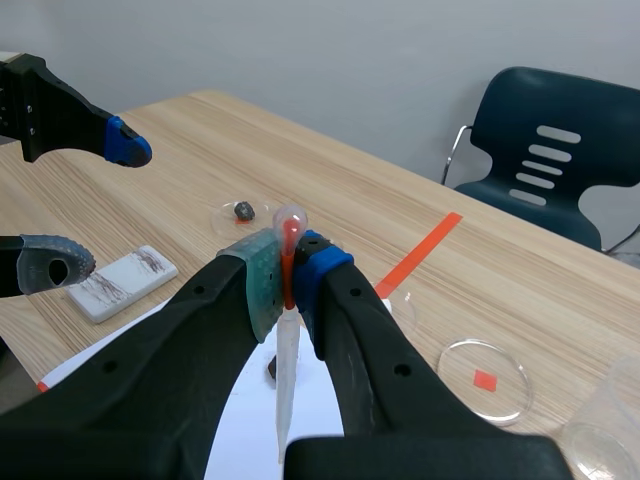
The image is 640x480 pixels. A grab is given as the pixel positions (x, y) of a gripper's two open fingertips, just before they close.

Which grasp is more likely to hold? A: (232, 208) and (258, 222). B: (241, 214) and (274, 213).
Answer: A

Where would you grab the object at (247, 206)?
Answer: [[228, 216], [261, 214]]

